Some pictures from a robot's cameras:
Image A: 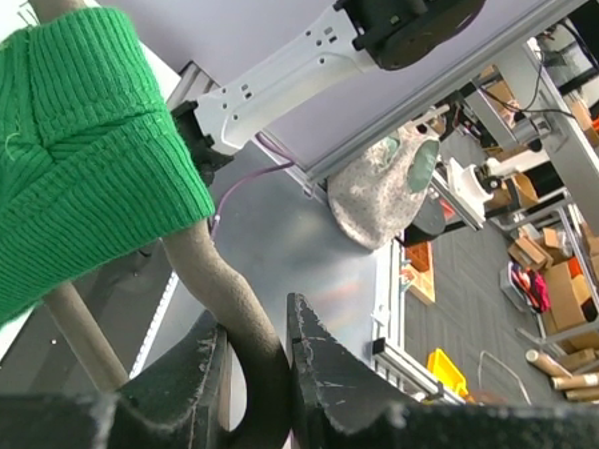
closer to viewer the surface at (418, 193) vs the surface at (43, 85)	the surface at (43, 85)
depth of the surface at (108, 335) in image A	54.5 centimeters
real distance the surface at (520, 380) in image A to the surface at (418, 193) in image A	287.3 centimeters
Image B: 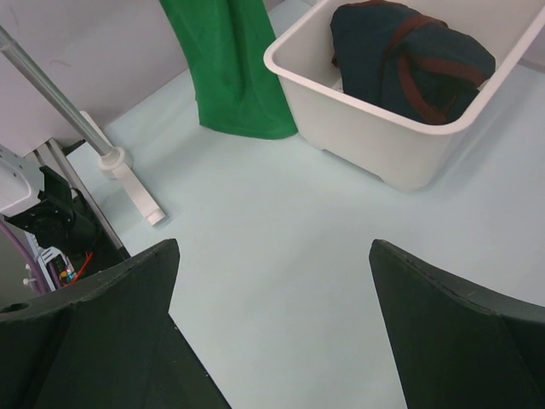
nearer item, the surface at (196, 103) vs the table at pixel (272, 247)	the table at pixel (272, 247)
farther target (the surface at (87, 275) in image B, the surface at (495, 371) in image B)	the surface at (87, 275) in image B
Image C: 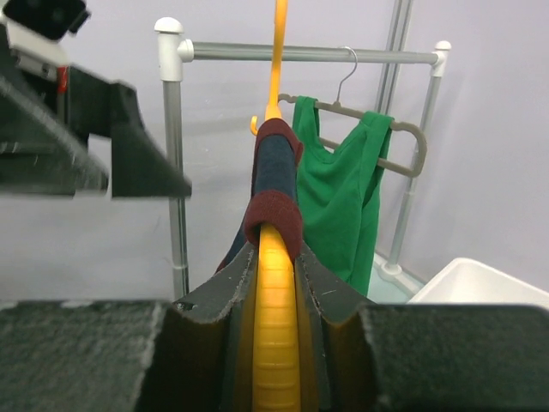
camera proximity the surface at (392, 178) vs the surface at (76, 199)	the surface at (76, 199)
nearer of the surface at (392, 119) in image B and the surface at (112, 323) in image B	the surface at (112, 323) in image B
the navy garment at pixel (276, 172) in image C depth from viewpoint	14.1 centimeters
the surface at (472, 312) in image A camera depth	329.3 centimeters
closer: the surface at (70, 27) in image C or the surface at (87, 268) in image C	the surface at (70, 27) in image C
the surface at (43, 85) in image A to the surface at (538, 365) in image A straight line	405.3 centimeters
